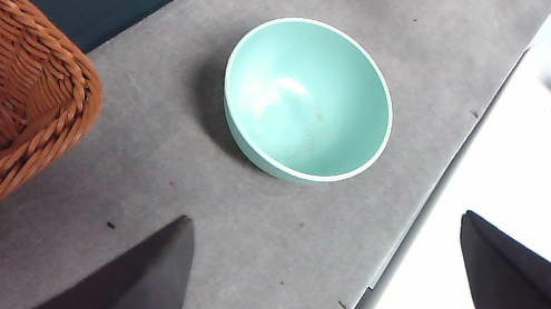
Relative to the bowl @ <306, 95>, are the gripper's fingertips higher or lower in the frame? lower
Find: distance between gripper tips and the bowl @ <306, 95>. 276 mm
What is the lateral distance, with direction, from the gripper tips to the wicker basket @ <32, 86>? left 168 mm
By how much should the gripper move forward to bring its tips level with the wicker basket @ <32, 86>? 168 mm
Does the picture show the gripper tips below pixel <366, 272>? no
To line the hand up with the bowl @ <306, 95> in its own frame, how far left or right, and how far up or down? left 18 mm, down 59 mm
